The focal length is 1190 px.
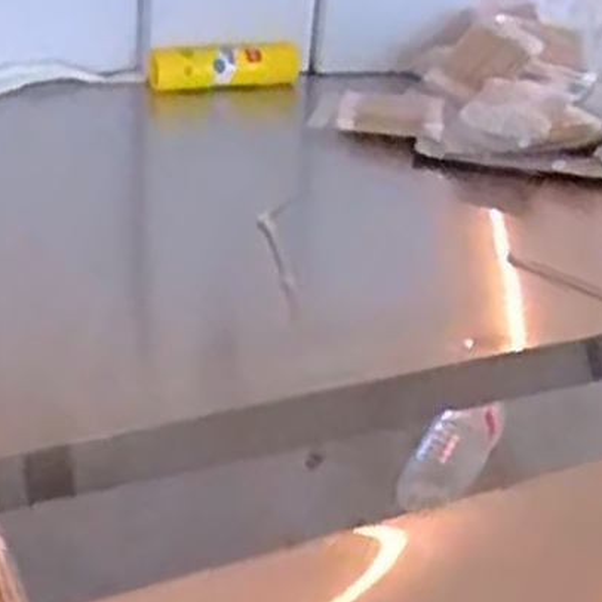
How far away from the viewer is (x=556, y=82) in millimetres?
853

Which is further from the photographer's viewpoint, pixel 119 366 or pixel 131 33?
pixel 119 366

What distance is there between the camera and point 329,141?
84.4 cm

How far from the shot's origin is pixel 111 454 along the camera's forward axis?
564 millimetres

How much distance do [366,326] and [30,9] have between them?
37.0 centimetres

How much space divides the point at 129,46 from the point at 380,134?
0.698ft

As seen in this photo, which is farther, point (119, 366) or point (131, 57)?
point (119, 366)

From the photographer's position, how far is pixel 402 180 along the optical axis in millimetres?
819

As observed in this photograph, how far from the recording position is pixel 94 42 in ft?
2.979

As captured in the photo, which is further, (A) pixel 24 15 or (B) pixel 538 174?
(A) pixel 24 15

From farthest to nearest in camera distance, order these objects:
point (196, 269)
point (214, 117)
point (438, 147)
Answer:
point (196, 269) > point (214, 117) > point (438, 147)

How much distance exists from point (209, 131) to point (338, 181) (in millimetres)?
109

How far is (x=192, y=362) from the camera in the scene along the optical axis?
3.311ft

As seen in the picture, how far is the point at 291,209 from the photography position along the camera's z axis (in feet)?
2.940

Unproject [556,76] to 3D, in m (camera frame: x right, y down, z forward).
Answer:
(0.187, -0.165, 0.873)

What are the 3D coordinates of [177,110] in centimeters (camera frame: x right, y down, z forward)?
(-9.4, -14.5, 89.0)

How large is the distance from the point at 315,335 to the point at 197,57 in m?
0.237

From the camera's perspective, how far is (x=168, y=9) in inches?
43.62

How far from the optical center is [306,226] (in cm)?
89.4

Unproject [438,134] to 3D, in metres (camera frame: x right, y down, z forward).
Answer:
(0.093, -0.113, 0.805)

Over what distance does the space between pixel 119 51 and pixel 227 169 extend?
0.124 metres

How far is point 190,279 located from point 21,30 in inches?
9.67

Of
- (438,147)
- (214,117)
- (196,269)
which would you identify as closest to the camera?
(438,147)
